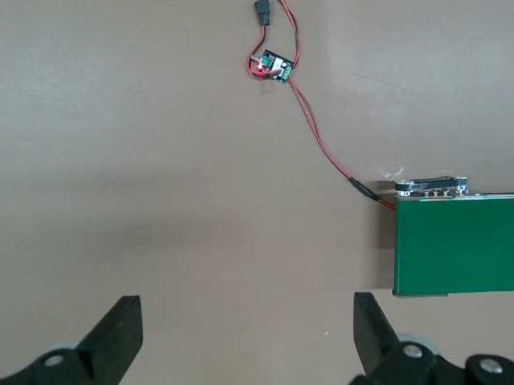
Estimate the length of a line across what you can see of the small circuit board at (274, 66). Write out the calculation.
Physical size ≈ 5.0 cm
Edge pixels: (260, 59), (289, 73)
Apparent size = √((289 - 260)² + (73 - 59)²) = 32 px
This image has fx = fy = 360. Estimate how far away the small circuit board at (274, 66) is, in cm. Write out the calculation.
Depth = focal length × physical size / apparent size = 360 × 5.0 / 32 = 56.2 cm
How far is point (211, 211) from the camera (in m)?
0.595
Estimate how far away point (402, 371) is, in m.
0.096
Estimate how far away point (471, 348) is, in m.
0.639
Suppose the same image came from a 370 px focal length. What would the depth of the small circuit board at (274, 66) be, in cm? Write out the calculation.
Depth = focal length × physical size / apparent size = 370 × 5.0 / 32 = 57.8 cm
